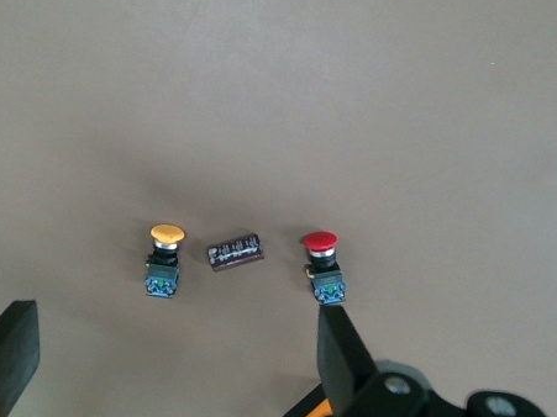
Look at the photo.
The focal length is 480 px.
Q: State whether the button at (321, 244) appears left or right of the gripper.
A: right
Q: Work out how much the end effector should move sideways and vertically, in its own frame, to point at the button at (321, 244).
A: right 138 millimetres, down 103 millimetres
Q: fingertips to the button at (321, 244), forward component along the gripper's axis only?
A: ~377 millimetres
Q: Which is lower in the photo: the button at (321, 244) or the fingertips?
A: the fingertips
